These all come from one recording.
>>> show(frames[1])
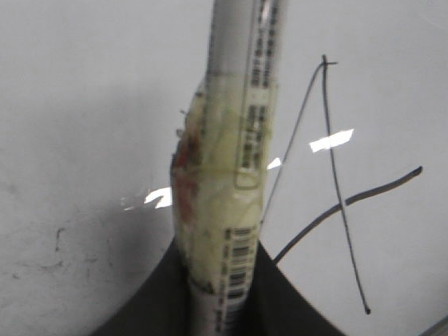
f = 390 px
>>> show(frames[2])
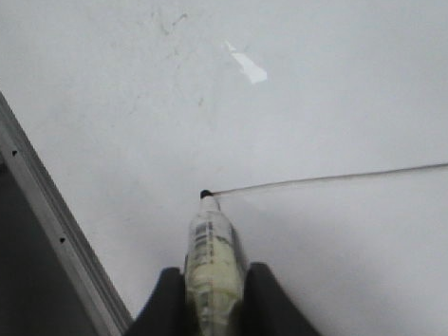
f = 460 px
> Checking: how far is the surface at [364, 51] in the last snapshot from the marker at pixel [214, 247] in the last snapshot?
About 0.082 metres, straight-line.
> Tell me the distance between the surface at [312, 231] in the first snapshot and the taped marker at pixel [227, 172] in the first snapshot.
About 0.114 metres apart.
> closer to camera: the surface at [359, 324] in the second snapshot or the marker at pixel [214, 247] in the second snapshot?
That would be the marker at pixel [214, 247] in the second snapshot.
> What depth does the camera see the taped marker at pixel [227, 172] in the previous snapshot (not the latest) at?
It's about 0.068 metres away.
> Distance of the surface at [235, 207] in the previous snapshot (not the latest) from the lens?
Its depth is about 0.070 metres.
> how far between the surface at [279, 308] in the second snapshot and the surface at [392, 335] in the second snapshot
The distance is about 0.056 metres.
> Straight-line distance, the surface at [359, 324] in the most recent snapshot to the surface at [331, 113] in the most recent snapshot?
About 0.064 metres.
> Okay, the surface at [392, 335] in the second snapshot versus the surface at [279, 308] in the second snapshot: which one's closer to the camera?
Going with the surface at [279, 308] in the second snapshot.
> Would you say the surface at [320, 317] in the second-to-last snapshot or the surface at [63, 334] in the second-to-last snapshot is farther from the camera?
The surface at [63, 334] in the second-to-last snapshot, I'd say.
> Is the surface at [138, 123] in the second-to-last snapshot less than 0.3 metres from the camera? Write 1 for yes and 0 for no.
1
